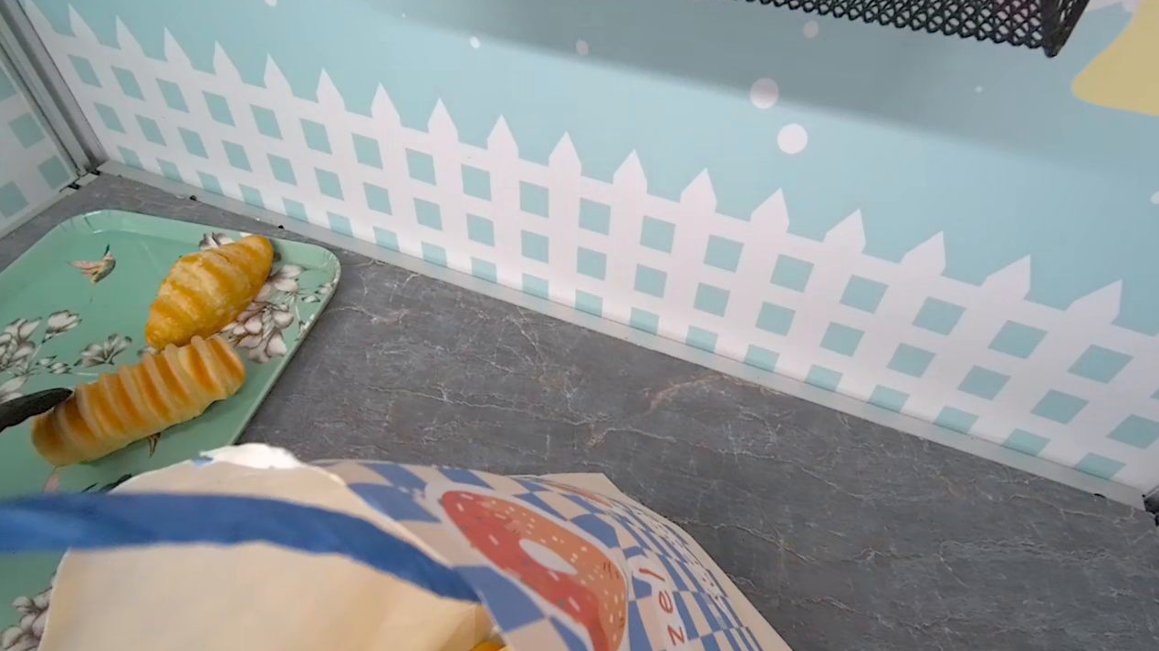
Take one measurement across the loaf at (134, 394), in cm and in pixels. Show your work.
Physical size ≈ 5.5 cm
Edges: (123, 367), (151, 435)
Size in pixels = √((151 - 123)² + (435 - 367)²) = 74 px
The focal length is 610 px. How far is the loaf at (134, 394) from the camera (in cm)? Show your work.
Depth = focal length · physical size / size in pixels = 610 · 5.5 / 74 = 45.3 cm
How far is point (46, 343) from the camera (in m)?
0.55
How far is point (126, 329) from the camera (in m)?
0.56
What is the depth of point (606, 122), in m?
0.49
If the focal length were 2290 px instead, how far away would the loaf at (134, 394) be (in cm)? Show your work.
Depth = focal length · physical size / size in pixels = 2290 · 5.5 / 74 = 170.2 cm
